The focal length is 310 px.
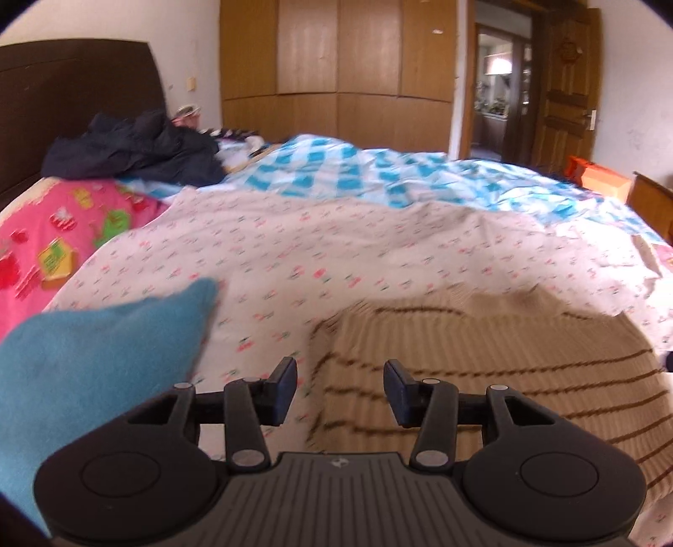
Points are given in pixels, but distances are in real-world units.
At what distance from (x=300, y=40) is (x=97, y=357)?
226.6cm

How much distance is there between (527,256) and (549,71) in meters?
2.972

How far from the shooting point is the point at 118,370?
0.170 metres

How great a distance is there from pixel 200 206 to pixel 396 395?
0.560 metres

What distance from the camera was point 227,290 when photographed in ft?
1.076

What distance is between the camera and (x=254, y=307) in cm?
31.0

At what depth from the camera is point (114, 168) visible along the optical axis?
1.564 feet

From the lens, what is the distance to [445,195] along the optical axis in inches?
24.13

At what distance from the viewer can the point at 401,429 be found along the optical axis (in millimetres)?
187

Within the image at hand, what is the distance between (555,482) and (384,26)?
236.7cm

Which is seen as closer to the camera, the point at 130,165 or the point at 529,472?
the point at 529,472

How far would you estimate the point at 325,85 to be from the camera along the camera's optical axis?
71.30 inches

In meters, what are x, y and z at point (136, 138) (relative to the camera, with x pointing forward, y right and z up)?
(0.487, -0.413, 0.314)

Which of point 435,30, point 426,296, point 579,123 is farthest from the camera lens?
point 579,123

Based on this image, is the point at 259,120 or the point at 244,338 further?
the point at 259,120

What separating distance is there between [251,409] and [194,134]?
881mm

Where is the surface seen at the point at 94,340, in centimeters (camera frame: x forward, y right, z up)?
(19.2, -19.5, -3.9)

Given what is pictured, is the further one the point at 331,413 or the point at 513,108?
the point at 513,108

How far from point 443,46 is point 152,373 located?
2.406 metres

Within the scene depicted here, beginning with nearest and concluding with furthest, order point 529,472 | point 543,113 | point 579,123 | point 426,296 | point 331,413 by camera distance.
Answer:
point 529,472 → point 331,413 → point 426,296 → point 579,123 → point 543,113

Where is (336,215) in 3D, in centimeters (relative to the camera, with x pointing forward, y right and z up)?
(52.6, -0.4, 13.0)

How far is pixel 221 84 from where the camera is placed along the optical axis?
179.2 cm

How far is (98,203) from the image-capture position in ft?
1.384
